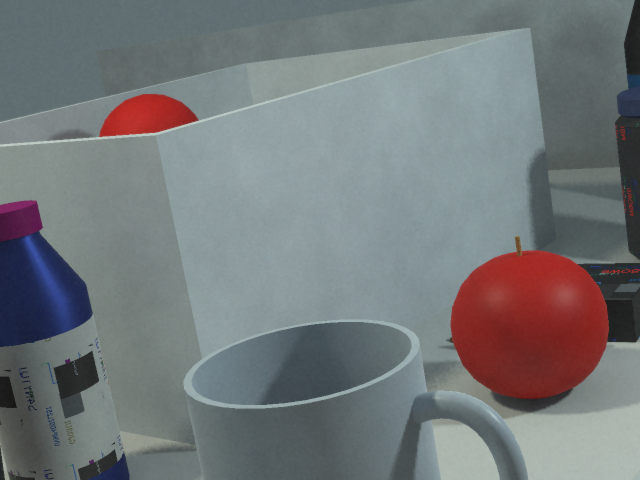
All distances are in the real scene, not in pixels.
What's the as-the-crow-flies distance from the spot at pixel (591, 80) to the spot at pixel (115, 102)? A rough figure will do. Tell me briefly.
Approximately 51 cm.
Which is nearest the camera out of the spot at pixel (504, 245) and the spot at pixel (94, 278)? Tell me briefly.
It looks like the spot at pixel (94, 278) is nearer.
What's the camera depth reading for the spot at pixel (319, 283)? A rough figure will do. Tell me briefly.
It's about 64 cm away.
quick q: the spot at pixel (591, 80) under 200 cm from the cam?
yes
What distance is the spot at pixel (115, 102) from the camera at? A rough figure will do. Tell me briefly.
It's roughly 89 cm from the lens.
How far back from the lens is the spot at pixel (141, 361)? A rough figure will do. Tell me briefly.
It's roughly 59 cm from the lens.
